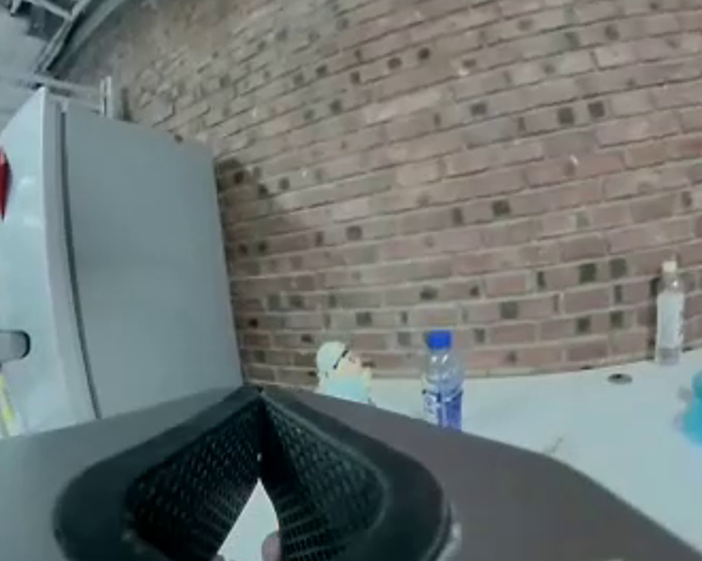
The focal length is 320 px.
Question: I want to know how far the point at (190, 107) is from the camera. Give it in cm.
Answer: 94.3 cm

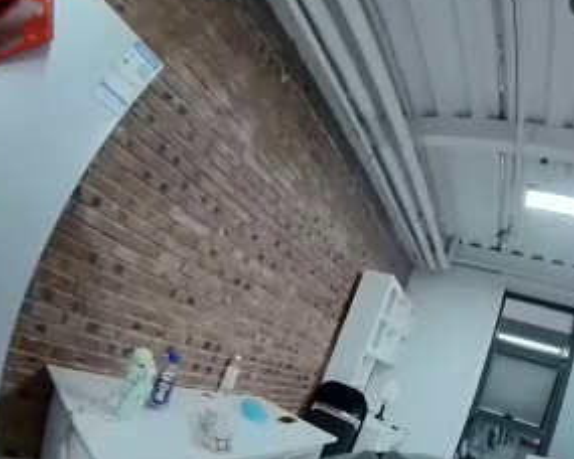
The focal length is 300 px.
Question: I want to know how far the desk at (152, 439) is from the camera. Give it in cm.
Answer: 73.8 cm

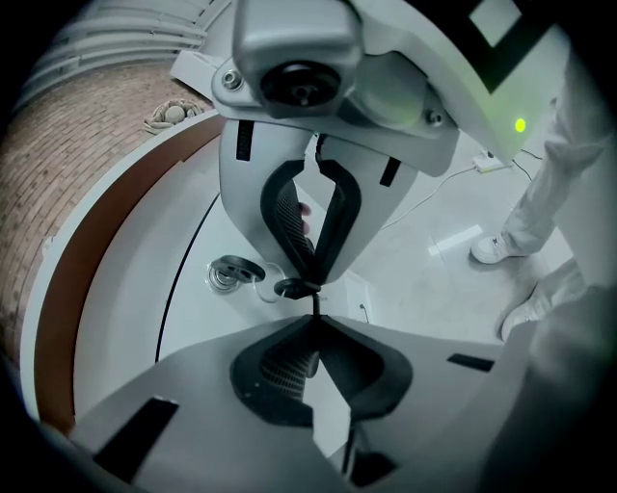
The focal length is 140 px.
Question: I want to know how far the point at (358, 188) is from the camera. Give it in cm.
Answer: 7.8 cm

